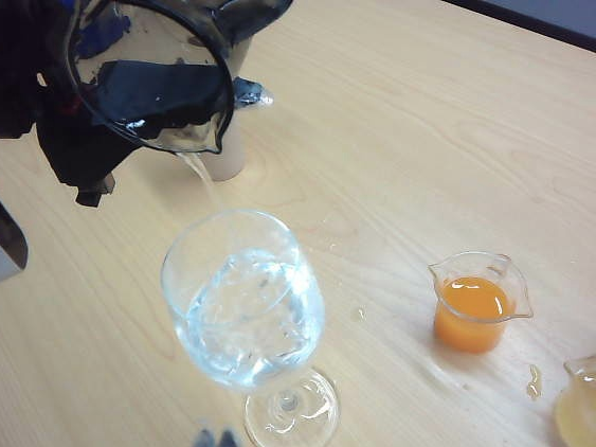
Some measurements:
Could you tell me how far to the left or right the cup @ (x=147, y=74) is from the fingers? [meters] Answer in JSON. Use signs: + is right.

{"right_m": -0.038}

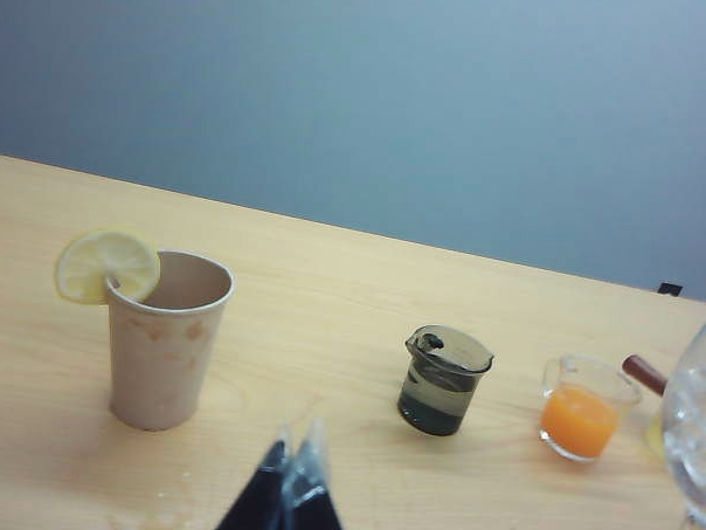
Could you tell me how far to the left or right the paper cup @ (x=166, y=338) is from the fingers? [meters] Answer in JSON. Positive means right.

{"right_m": -0.090}

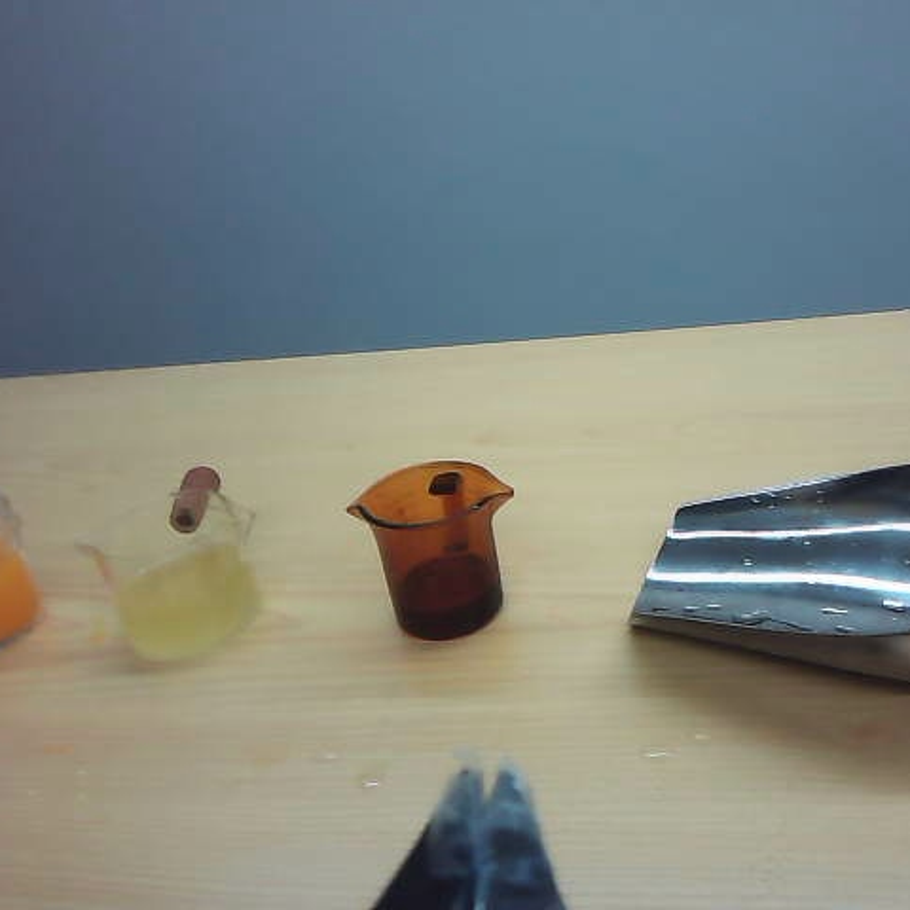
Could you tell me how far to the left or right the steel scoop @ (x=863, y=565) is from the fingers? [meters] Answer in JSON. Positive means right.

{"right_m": 0.126}

